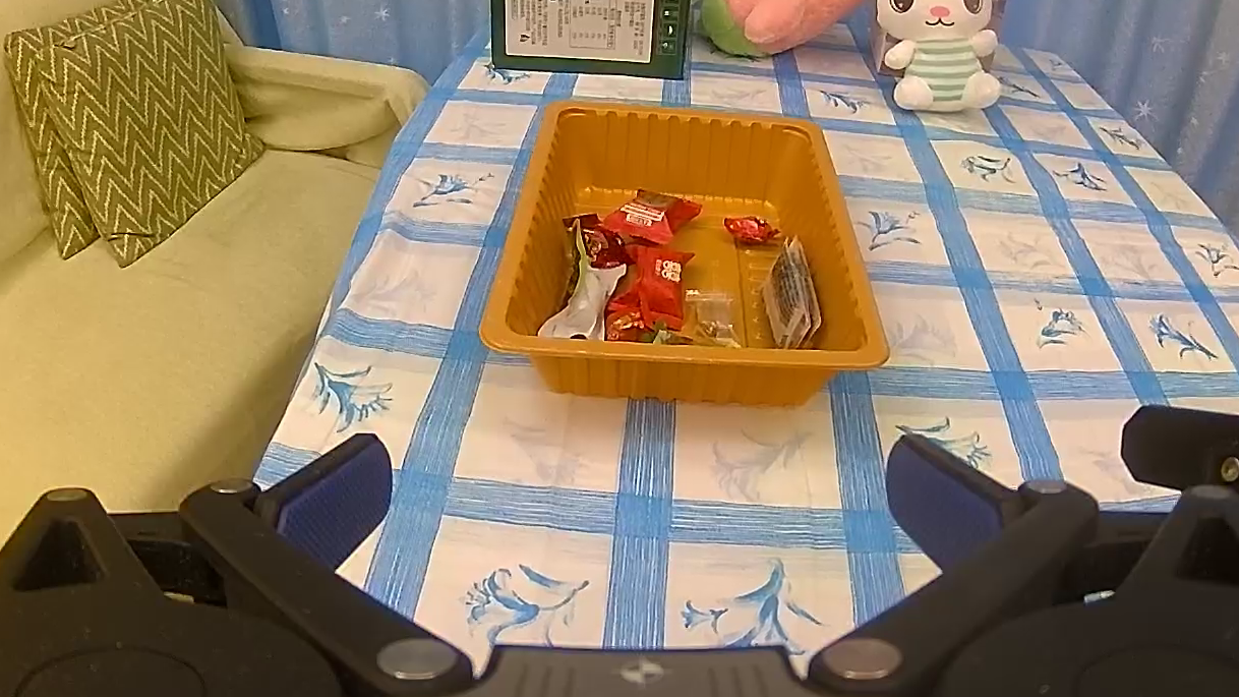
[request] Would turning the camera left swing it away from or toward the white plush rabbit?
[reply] Away from
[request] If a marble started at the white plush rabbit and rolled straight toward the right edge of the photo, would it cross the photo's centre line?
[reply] No
